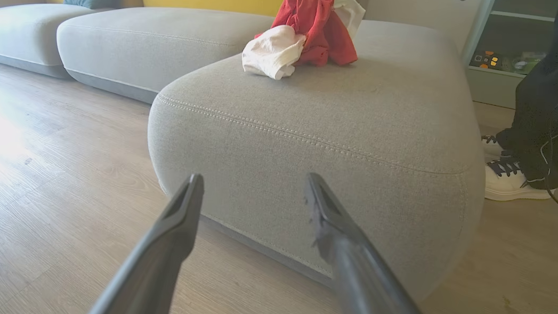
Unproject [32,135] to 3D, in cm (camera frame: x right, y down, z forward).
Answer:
(-96.4, -8.4, 93.4)

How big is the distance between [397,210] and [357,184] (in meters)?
0.056

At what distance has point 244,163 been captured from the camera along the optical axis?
41.3 centimetres

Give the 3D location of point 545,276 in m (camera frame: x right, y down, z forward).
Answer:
(0.609, 0.273, 0.604)

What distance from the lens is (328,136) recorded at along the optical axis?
358mm

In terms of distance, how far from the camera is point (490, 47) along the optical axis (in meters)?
1.345

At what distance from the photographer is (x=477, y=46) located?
1.354m

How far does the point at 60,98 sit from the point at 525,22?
90.40 inches

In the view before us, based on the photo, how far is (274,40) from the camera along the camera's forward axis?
443mm

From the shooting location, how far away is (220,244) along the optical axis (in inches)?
23.93

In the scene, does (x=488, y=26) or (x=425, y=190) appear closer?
(x=425, y=190)

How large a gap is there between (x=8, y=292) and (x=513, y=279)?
42.29 inches

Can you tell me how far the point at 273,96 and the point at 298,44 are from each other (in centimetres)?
10.0

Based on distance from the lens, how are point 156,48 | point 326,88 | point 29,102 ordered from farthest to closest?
point 29,102
point 156,48
point 326,88

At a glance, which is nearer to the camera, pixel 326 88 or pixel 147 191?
pixel 326 88

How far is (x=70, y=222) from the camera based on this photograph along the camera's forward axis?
624mm

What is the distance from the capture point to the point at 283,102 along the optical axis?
40.7 centimetres

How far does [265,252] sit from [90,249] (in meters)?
0.406

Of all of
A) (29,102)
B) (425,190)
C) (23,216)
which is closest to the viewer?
(425,190)

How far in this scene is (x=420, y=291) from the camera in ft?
1.305

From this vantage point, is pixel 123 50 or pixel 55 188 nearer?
pixel 55 188

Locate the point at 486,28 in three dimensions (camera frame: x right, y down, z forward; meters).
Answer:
(1.036, -0.642, 1.313)

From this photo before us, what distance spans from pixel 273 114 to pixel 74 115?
1.130 meters
